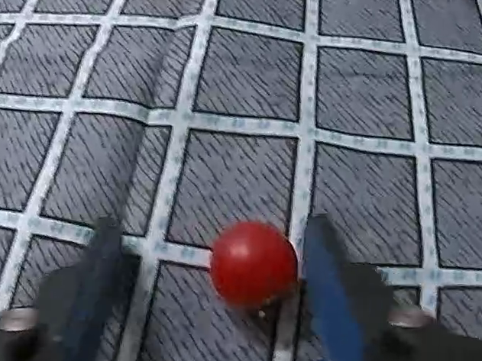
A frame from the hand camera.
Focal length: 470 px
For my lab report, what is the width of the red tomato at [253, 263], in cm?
2.1
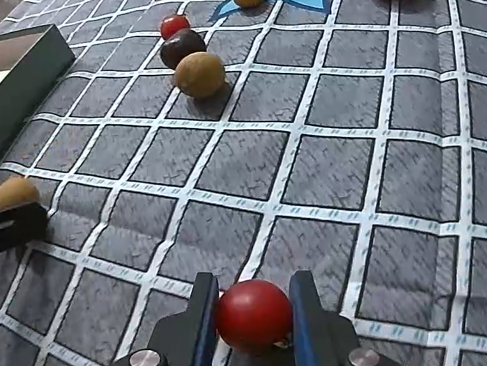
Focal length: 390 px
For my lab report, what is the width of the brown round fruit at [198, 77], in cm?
2.5
